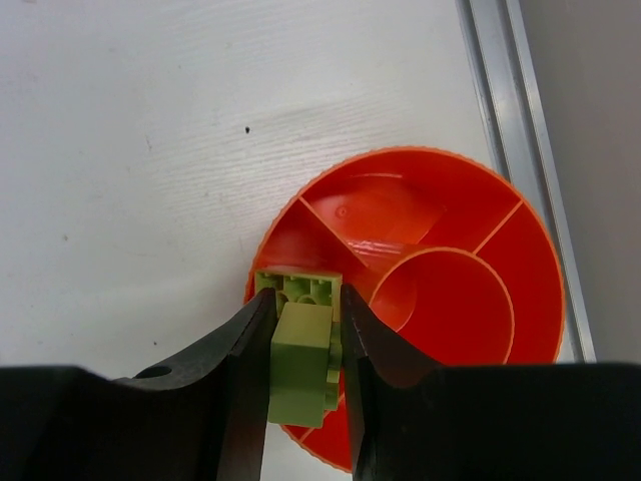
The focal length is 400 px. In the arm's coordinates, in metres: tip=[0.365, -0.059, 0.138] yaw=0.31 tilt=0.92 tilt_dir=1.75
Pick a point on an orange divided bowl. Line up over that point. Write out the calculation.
Orange divided bowl: pixel (477, 311)
Where the gripper would land: (300, 288)
Gap right in the image ~ 0.080 m
Gap up in the image ~ -0.012 m
Image right, in the arm's axes = (cos(yaw), sin(yaw)) = (cos(0.31), sin(0.31)) = (0.952, 0.305)
Image up, in the arm's axes = (-sin(yaw), cos(yaw)) = (-0.305, 0.952)
Move = gap right * image right + gap up * image up = 0.080 * (0.952, 0.305) + (-0.012) * (-0.305, 0.952) = (0.080, 0.013) m
Goal = tip + move = (0.365, -0.059) + (0.080, 0.013) = (0.445, -0.046) m
Length of the move = sqrt(0.080**2 + 0.013**2) = 0.081 m
Lined up before the move (within 0.02 m)? 0.081 >= 0.02, so no
